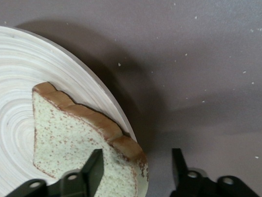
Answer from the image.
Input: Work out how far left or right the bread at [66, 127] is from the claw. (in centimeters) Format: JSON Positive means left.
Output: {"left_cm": 6.9}
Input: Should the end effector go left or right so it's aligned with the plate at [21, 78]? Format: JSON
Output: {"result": "left"}
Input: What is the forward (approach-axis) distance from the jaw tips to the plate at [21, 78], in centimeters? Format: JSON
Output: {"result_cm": 5.2}
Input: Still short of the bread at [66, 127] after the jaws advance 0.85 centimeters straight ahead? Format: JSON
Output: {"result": true}
